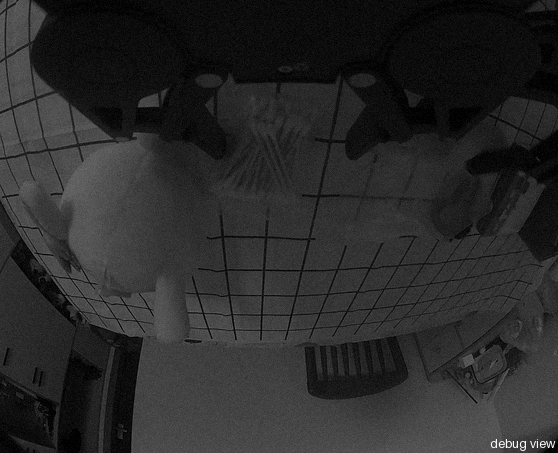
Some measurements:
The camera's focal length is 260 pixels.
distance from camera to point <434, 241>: 25 centimeters
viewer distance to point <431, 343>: 88 centimeters
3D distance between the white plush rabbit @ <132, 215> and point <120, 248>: 2 centimeters
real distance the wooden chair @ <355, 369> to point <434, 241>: 89 centimeters
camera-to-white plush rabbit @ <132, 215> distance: 12 centimeters
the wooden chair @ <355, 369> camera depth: 90 centimeters
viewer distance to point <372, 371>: 88 centimeters
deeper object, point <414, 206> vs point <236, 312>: point <236, 312>
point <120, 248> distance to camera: 11 centimeters
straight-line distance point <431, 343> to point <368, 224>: 101 centimeters
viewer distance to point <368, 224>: 23 centimeters
